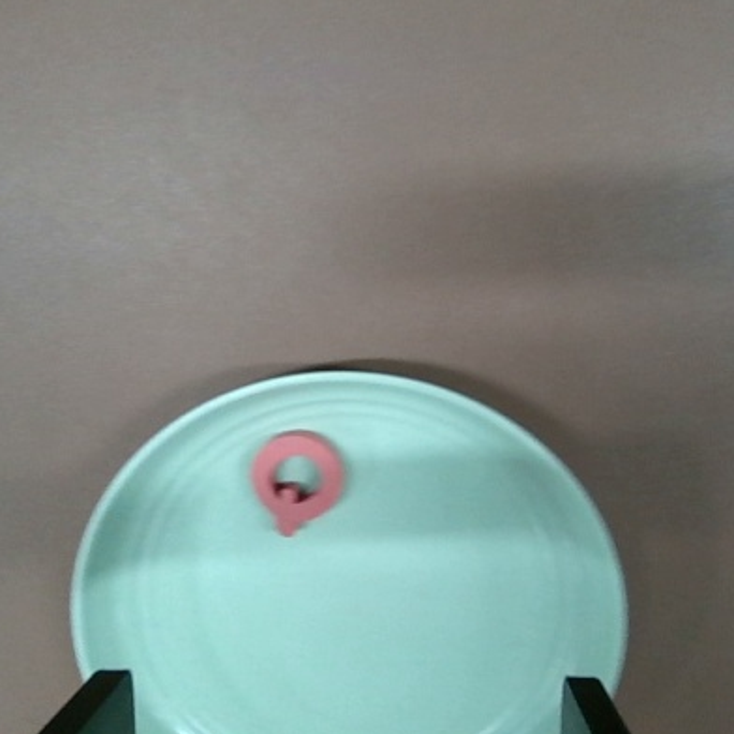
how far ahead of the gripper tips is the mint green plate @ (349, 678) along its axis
12.3 centimetres.
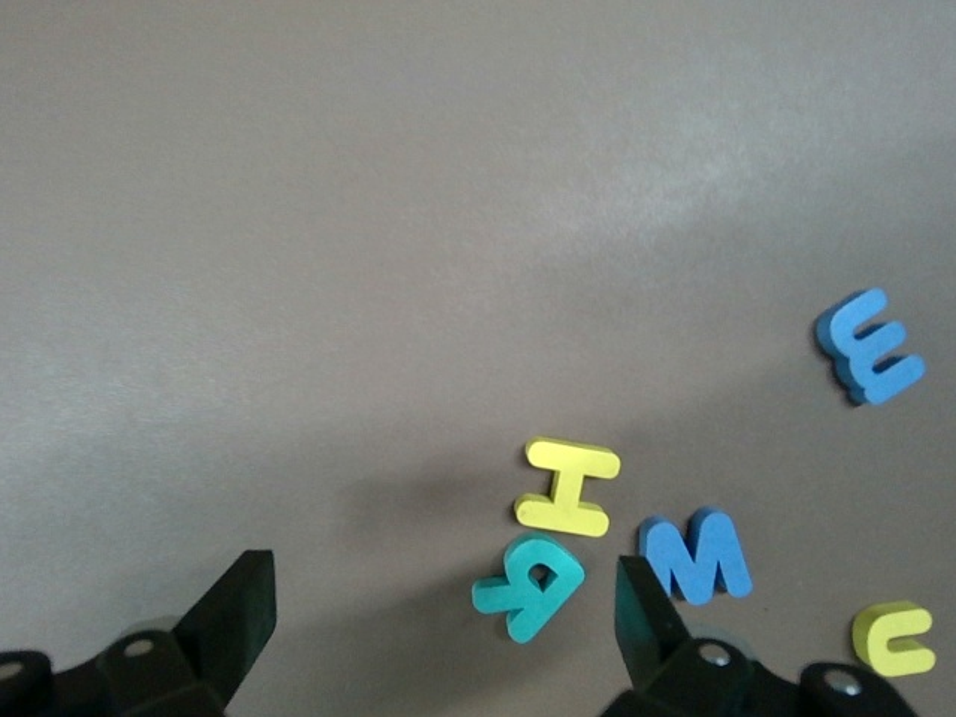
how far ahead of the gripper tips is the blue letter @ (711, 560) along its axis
3.5 centimetres.
